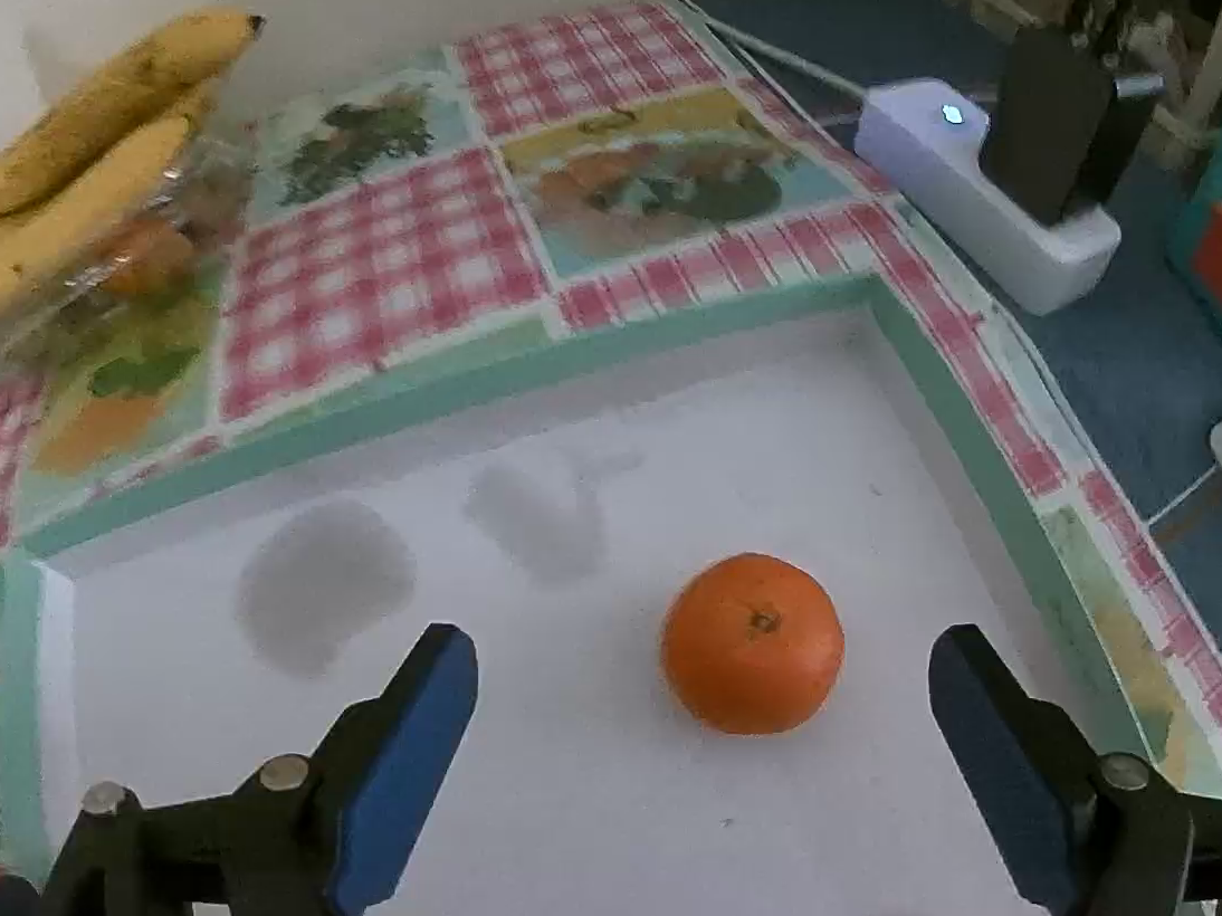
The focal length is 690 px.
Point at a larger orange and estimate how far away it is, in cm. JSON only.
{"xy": [754, 639], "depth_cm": 13.0}
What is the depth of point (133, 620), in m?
0.156
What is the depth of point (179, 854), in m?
0.052
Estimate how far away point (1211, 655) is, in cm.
15.8
